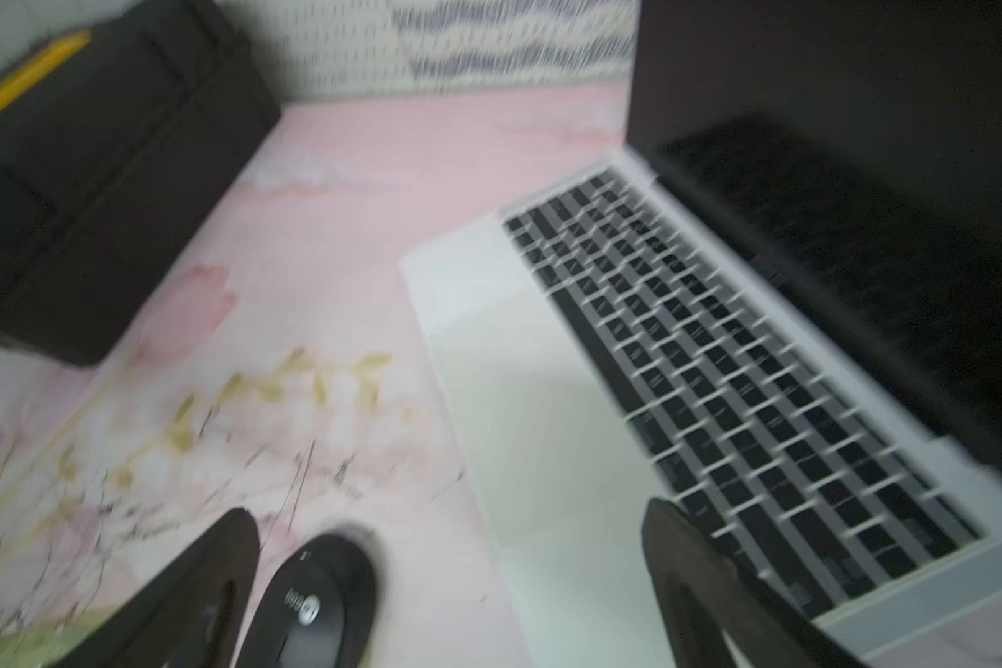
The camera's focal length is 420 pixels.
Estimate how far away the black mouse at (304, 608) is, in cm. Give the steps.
Actual size ~ 6.1 cm
Endpoints: (264, 594), (369, 631)
Size in the image = sqrt((369 - 264)**2 + (631 - 594)**2) = 111 px
Distance from the camera = focal length * actual size / size in the image = 420 * 6.1 / 111 = 23.1 cm
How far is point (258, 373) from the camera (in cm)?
34.7
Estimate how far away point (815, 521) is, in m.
0.191
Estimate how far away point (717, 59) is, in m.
0.239
